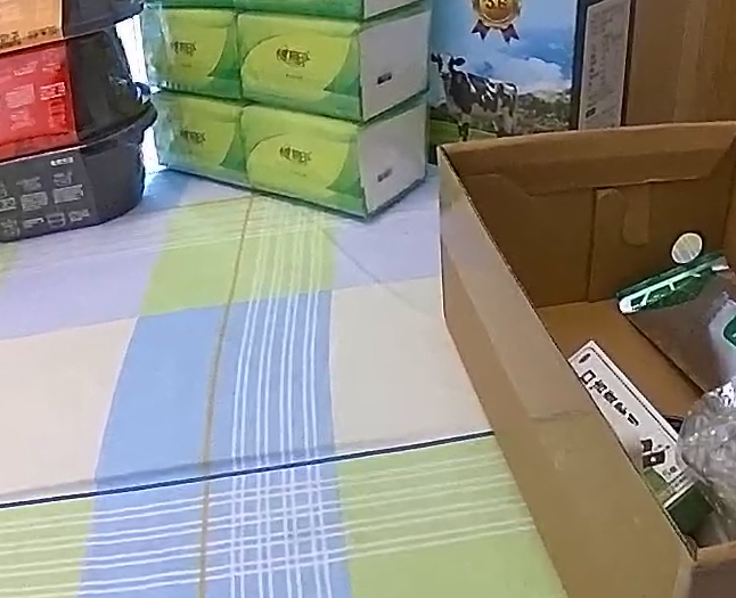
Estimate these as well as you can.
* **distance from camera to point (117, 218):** 29.6 in
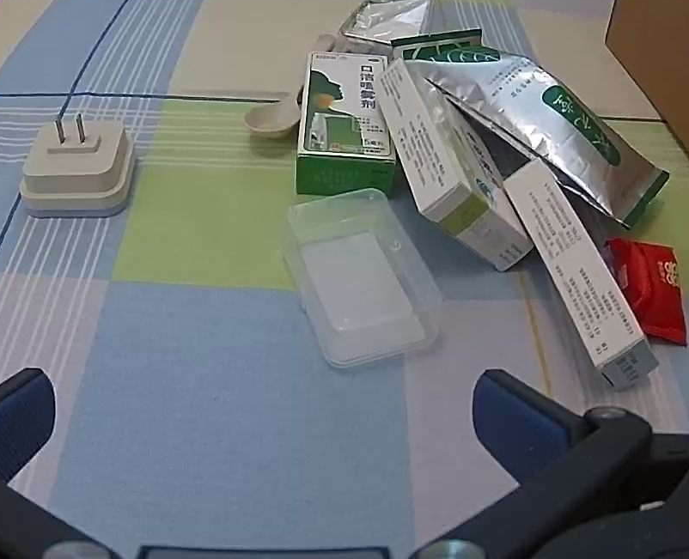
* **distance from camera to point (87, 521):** 9.1 in
